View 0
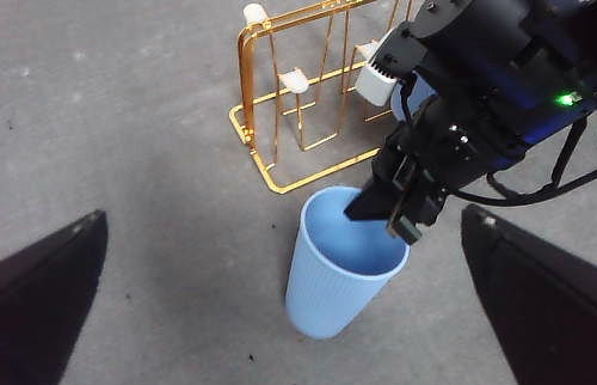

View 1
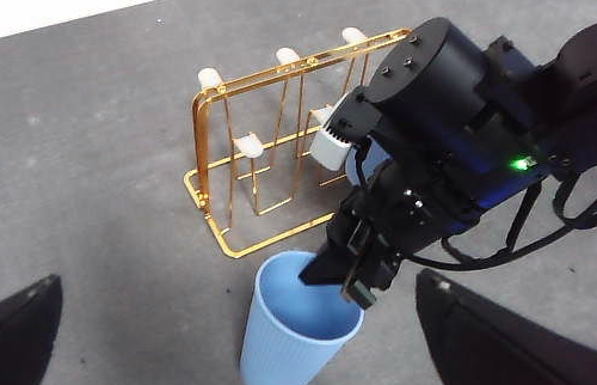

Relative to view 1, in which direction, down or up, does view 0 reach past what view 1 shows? down
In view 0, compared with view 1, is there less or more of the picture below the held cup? more
